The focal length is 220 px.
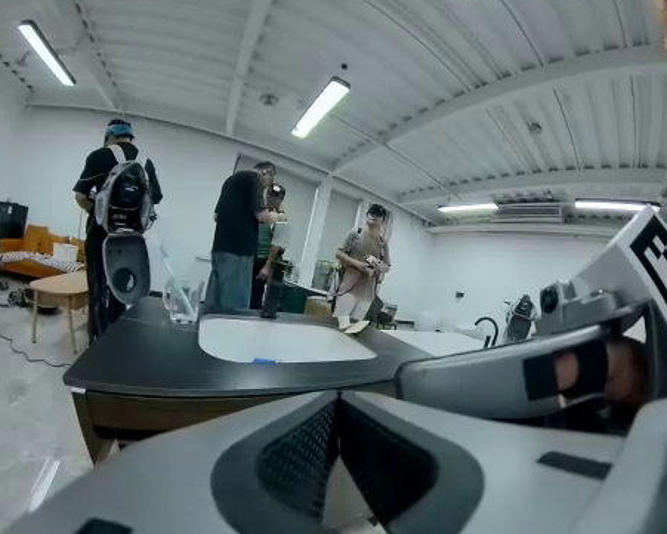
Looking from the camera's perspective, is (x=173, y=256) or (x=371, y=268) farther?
(x=173, y=256)

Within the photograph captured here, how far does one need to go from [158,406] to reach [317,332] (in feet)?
1.608

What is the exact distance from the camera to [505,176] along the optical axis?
282.1 centimetres

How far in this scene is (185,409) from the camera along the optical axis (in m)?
0.226

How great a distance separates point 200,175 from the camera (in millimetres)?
3103

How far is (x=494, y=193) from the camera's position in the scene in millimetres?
3045

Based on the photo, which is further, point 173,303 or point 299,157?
point 299,157

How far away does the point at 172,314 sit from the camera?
17.16 inches

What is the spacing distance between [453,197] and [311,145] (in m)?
2.623

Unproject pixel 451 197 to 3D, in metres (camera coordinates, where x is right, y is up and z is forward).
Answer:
(2.144, 1.290, 3.757)

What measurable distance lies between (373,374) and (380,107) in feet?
9.344

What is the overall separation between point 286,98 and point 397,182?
2.669 metres

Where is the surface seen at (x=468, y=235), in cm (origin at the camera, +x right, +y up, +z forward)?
(303.8, 73.9, 464.3)

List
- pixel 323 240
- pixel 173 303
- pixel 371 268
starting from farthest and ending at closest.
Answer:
1. pixel 323 240
2. pixel 371 268
3. pixel 173 303

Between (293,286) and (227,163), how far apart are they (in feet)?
7.508

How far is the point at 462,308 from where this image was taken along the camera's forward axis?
14.766 ft

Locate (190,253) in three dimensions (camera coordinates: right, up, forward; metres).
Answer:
(-2.204, 0.233, 3.105)

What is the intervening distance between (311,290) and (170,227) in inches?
93.56

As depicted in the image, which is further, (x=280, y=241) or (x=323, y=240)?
(x=323, y=240)

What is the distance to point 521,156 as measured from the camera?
7.229 feet

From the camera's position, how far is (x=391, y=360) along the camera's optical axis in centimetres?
51.9

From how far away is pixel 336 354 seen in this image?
0.497m

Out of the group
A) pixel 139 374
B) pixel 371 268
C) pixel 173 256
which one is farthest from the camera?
pixel 173 256
